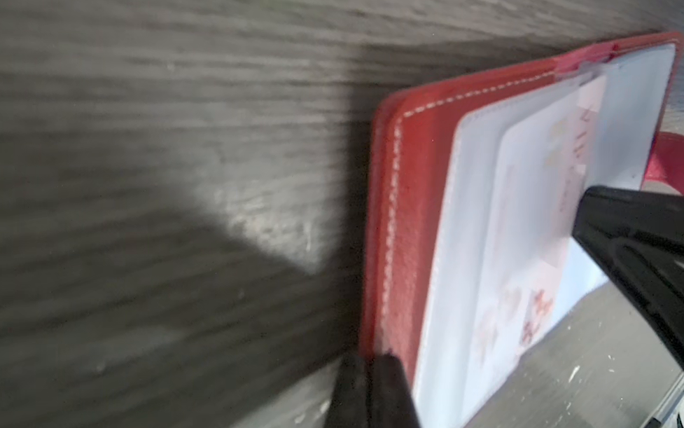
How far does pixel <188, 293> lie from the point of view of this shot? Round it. 7 centimeters.
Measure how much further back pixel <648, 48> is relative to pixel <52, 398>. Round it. 7 centimeters.
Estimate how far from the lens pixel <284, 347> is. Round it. 9 centimeters.
